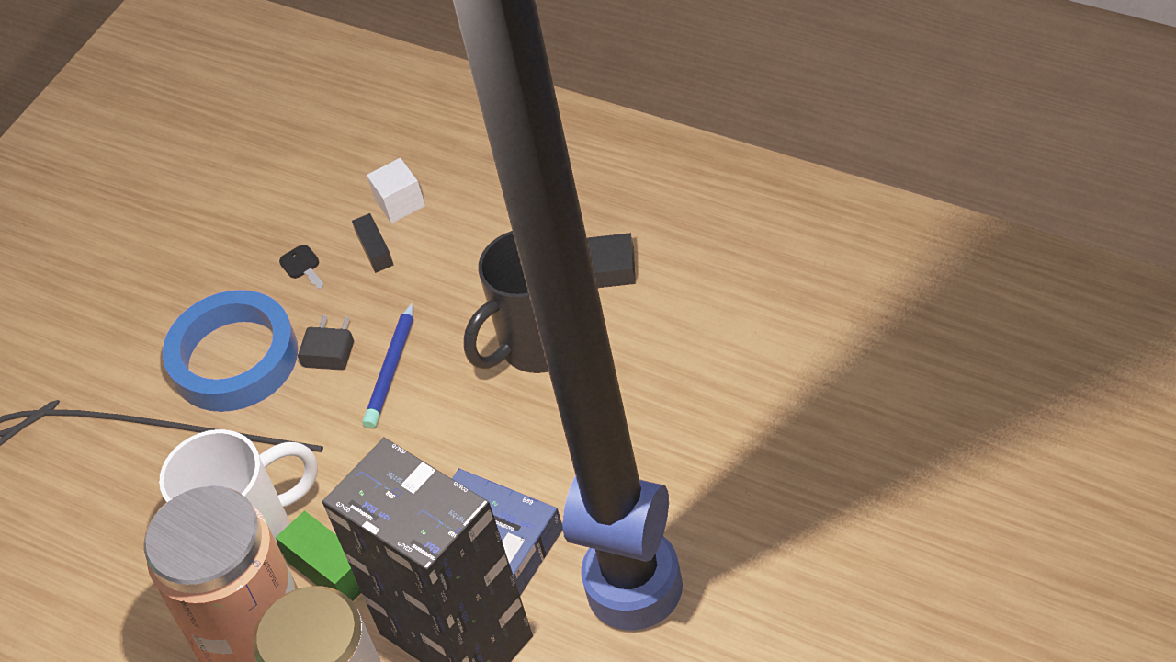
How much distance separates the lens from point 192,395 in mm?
1659

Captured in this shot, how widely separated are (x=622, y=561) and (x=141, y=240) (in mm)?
584

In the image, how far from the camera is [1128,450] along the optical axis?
1520 millimetres

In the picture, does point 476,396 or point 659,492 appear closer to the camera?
point 659,492

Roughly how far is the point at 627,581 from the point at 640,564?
1.9cm

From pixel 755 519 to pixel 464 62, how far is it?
555 mm

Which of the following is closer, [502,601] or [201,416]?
[502,601]

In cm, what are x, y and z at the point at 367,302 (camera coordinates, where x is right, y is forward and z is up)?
(-17.9, 171.4, 2.3)

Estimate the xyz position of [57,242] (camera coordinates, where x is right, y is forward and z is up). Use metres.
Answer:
(-0.453, 1.806, 0.076)

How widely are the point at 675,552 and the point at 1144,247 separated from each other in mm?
1182

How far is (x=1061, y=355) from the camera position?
158.1cm

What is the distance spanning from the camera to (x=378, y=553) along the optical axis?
4.526 feet

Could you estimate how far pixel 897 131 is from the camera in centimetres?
264.8

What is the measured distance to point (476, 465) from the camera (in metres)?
1.596

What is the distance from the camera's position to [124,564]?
1588mm

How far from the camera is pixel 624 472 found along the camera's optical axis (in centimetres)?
136.7
